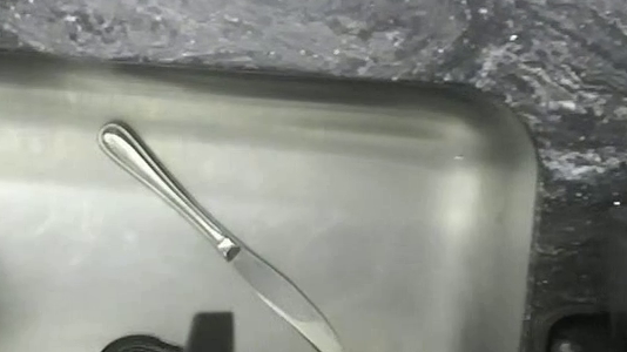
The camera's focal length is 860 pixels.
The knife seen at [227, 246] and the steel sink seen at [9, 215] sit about 0.151 meters from each other.
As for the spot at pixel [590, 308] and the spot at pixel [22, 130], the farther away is the spot at pixel [22, 130].
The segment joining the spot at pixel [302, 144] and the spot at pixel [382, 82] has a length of 0.146 meters.
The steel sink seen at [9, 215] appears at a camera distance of 0.580 meters.
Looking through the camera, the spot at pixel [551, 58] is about 0.403 meters away.
